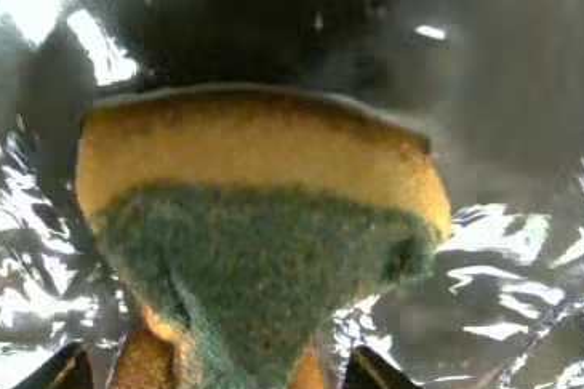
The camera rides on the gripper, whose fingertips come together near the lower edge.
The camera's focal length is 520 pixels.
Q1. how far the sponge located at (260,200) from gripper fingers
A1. 0.044 m

